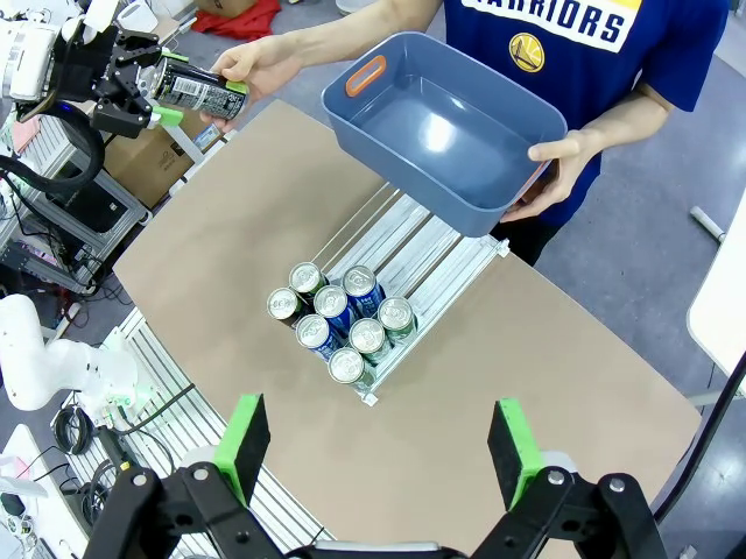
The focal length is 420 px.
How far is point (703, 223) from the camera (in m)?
1.526
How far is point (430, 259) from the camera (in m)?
0.768
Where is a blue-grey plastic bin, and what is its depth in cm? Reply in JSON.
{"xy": [441, 125], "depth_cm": 59.2}
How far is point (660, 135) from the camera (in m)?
1.735
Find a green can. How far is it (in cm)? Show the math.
Location: (398, 317)
Edge pixels: (385, 327), (413, 312)
Size in pixels = √((413 - 385)² + (327 - 312)²) = 32 px
True size ≈ 4.5 cm
Depth = focal length · true size / size in pixels = 420 · 4.5 / 32 = 59.1 cm
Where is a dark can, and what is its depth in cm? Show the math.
Location: (361, 284)
Edge pixels: (351, 298), (378, 282)
Size in pixels = √((378 - 351)² + (298 - 282)²) = 31 px
True size ≈ 4.7 cm
Depth = focal length · true size / size in pixels = 420 · 4.7 / 31 = 63.7 cm
